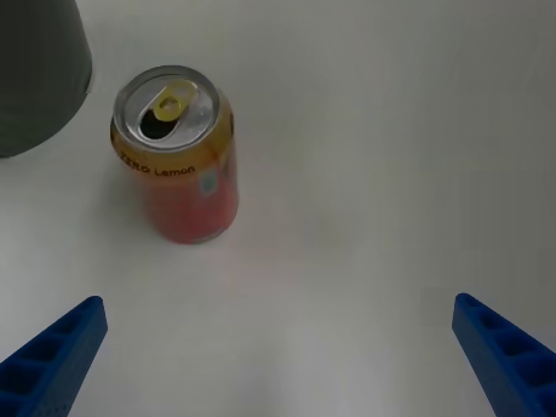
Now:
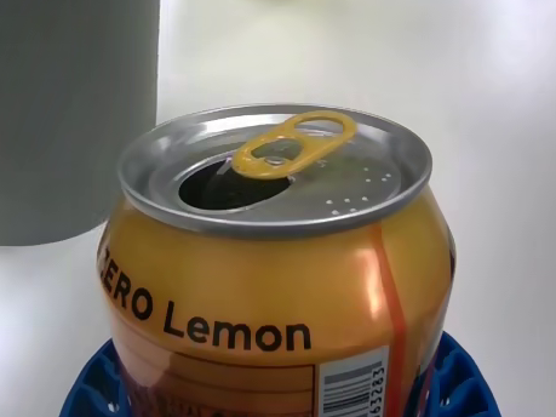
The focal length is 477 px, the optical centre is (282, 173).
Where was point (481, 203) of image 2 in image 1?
[378, 39]
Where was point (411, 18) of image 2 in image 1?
out of view
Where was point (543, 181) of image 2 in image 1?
[429, 10]
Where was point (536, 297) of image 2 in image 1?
[430, 102]
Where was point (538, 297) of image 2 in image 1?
[432, 101]
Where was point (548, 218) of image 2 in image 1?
[435, 39]
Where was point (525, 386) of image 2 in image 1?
[427, 166]
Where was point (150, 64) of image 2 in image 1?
out of view
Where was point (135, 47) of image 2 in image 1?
out of view
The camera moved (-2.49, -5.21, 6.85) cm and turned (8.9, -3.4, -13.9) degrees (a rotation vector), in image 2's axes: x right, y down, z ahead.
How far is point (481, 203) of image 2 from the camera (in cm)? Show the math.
Same point in image 1: (378, 39)
Lens distortion: small
Corrected for the turn = (378, 39) rotated by (-8.9, 3.4, 13.9) degrees = (425, 144)
Disparity in y = 144 - 203 = -59 px
Pixels from centre = 144 - 173 = -29 px
Depth = (focal length × move down - pixels from centre × move ahead) / disparity = (477 × (-5.21) - (-29) × 6.85) / (-59) = (-2485.17 - (-198.65)) / (-59) = -2286.52 / (-59) = 38.8 cm
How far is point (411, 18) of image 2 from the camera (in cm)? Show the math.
Same point in image 1: out of view, so can't triangulate
Depth by eye ≈ 51.2 cm
